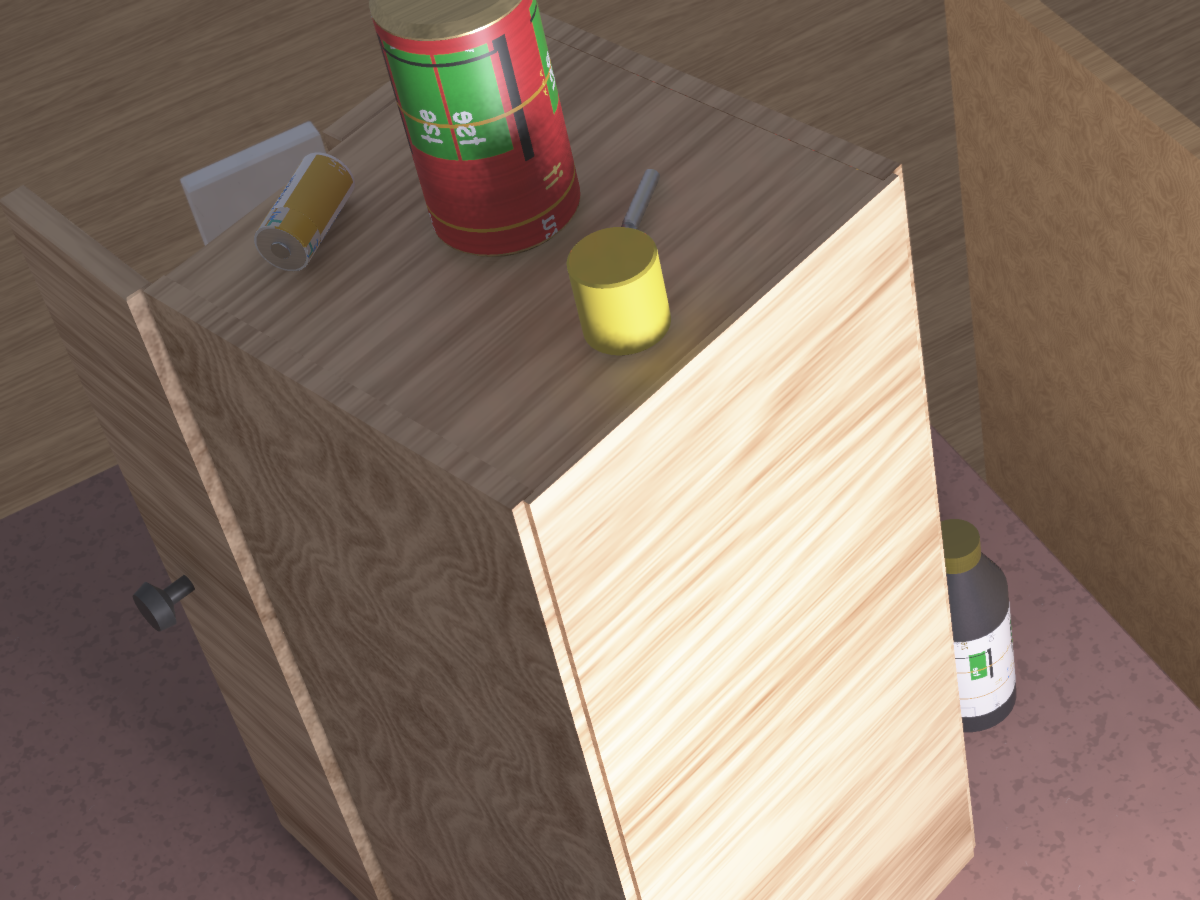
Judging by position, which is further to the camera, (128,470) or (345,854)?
(345,854)

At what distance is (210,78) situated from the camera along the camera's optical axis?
3669 mm

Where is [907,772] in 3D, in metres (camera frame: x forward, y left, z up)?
(1.269, -0.161, -0.169)

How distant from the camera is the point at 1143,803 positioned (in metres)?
1.383

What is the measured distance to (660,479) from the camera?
38.84 inches

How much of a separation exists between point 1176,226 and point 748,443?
2.438ft

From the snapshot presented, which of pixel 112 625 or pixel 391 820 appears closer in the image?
pixel 391 820

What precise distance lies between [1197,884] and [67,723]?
0.715 meters

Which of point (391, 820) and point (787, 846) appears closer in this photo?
point (787, 846)

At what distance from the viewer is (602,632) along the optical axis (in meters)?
1.001

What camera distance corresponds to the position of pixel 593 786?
1052 mm

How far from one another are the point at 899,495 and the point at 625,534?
0.204m

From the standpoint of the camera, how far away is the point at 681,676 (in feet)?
3.484

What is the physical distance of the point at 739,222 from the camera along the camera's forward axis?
1.022 m

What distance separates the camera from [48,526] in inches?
66.90

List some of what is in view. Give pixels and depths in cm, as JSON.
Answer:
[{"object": "battery", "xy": [304, 212], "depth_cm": 104.0}, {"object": "cylinder", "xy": [619, 290], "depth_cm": 95.1}]

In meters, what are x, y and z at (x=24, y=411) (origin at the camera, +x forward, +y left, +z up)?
(3.207, 0.762, 0.051)

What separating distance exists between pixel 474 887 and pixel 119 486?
0.563 meters
